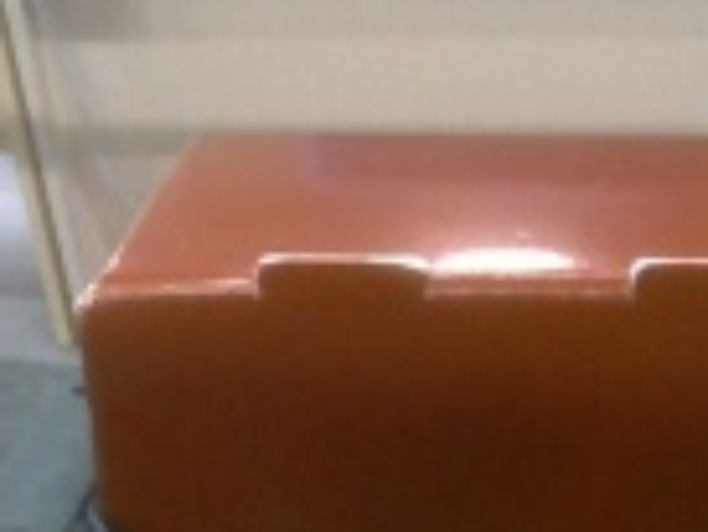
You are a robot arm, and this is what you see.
how far away is point column 498, row 90 from the camera in this shot
a) 2.8 m b) 1.5 m c) 10.3 m d) 5.4 m
Answer:
b
What's the distance between point column 131, row 451 and point column 204, row 64?
a) 0.7 m b) 0.5 m c) 1.5 m d) 1.0 m
Answer:
c
Distance, point column 198, row 59 to point column 498, row 111?
a) 0.6 m b) 0.4 m
Answer:
b
Less than 0.8 m between the lens and point column 204, row 64?
a) Yes b) No
Answer:
b
Please report the distance between the lens and point column 173, row 18.
a) 8.5 m b) 2.7 m c) 1.5 m d) 4.8 m
Answer:
c
